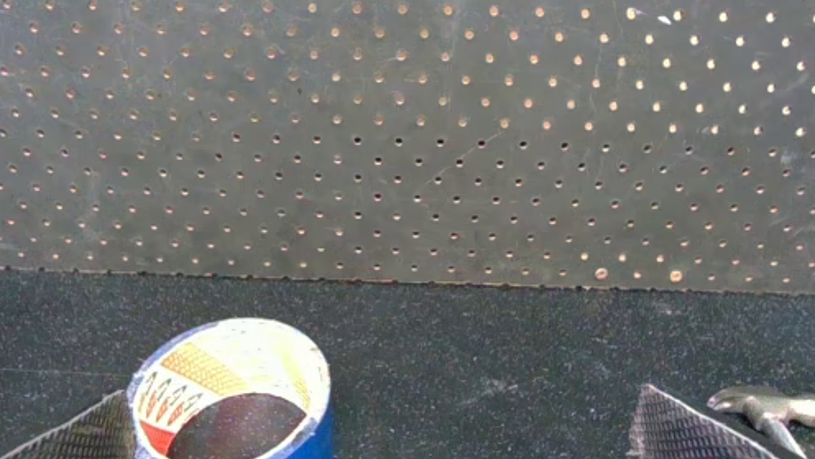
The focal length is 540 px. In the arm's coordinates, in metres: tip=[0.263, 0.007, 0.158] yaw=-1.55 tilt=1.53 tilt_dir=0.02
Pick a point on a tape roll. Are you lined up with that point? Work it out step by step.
Tape roll: pixel (237, 413)
Where the gripper would land if lowered straight down: below the image
Error right in the image ≈ -0.077 m
Error up in the image ≈ 0.123 m
Image right, in the arm's axes = (cos(yaw), sin(yaw)) = (cos(-1.55), sin(-1.55)) = (0.021, -1.000)
Image up, in the arm's axes = (-sin(yaw), cos(yaw)) = (1.000, 0.021)
Move = error right · image right + error up · image up = -0.077 · (0.021, -1.000) + 0.123 · (1.000, 0.021) = (0.121, 0.080) m
Target = tip + move = (0.263, 0.007) + (0.121, 0.080) = (0.384, 0.087) m
Length of the move = √(0.121² + 0.080²) = 0.145 m
Lined up (within 0.02 m)? 0.145 ≥ 0.02, so no
